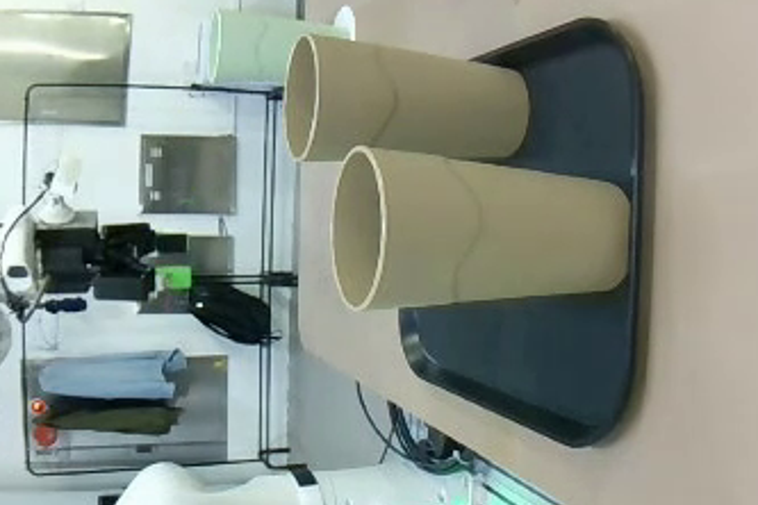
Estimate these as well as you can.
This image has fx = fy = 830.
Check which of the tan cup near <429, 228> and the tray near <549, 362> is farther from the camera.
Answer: the tray
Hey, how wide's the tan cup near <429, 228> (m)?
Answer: approximately 0.07m
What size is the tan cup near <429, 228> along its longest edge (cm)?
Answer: approximately 17cm
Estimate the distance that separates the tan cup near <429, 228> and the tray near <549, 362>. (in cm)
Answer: approximately 19cm
